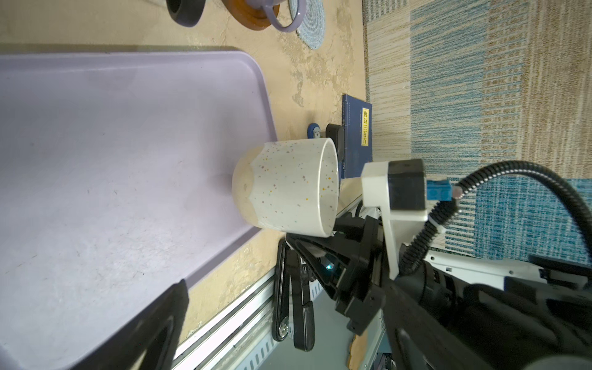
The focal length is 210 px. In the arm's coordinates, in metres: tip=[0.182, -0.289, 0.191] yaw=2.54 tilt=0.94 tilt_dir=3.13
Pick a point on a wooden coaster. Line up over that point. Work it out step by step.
Wooden coaster: pixel (251, 17)
Spot straight below the gripper: (158, 233)
Offset right in the picture ≈ 0.101 m
Offset up in the picture ≈ 0.247 m
Picture right, in the arm's axes = (cos(yaw), sin(yaw)) = (cos(2.54), sin(2.54)) = (-0.824, 0.566)
Picture up, in the arm's axes = (-sin(yaw), cos(yaw)) = (-0.566, -0.824)
Move = offset right * picture right + offset up * picture up = 0.101 * (-0.824, 0.566) + 0.247 * (-0.566, -0.824) = (-0.223, -0.146) m
Goal = tip + move = (0.182, -0.289) + (-0.223, -0.146) = (-0.041, -0.435) m
Distance to move = sqrt((-0.223)^2 + (-0.146)^2) = 0.267 m
Lined up before the move (within 0.02 m)? 0.267 >= 0.02, so no
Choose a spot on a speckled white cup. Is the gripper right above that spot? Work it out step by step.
Speckled white cup: pixel (284, 176)
Spot straight below the gripper: (158, 233)
Offset right in the picture ≈ 0.059 m
Offset up in the picture ≈ 0.053 m
Picture right, in the arm's axes = (cos(yaw), sin(yaw)) = (cos(2.54), sin(2.54)) = (-0.824, 0.566)
Picture up, in the arm's axes = (-sin(yaw), cos(yaw)) = (-0.566, -0.824)
Move = offset right * picture right + offset up * picture up = 0.059 * (-0.824, 0.566) + 0.053 * (-0.566, -0.824) = (-0.079, -0.010) m
Goal = tip + move = (0.182, -0.289) + (-0.079, -0.010) = (0.103, -0.299) m
Distance to move = sqrt((-0.079)^2 + (-0.010)^2) = 0.080 m
Lined up (within 0.02 m)? 0.080 >= 0.02, so no
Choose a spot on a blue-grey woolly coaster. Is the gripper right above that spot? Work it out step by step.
Blue-grey woolly coaster: pixel (311, 30)
Spot straight below the gripper: (158, 233)
Offset right in the picture ≈ 0.240 m
Offset up in the picture ≈ 0.302 m
Picture right, in the arm's axes = (cos(yaw), sin(yaw)) = (cos(2.54), sin(2.54)) = (-0.824, 0.566)
Picture up, in the arm's axes = (-sin(yaw), cos(yaw)) = (-0.566, -0.824)
Move = offset right * picture right + offset up * picture up = 0.240 * (-0.824, 0.566) + 0.302 * (-0.566, -0.824) = (-0.369, -0.113) m
Goal = tip + move = (0.182, -0.289) + (-0.369, -0.113) = (-0.187, -0.402) m
Distance to move = sqrt((-0.369)^2 + (-0.113)^2) = 0.386 m
Lined up (within 0.02 m)? 0.386 >= 0.02, so no
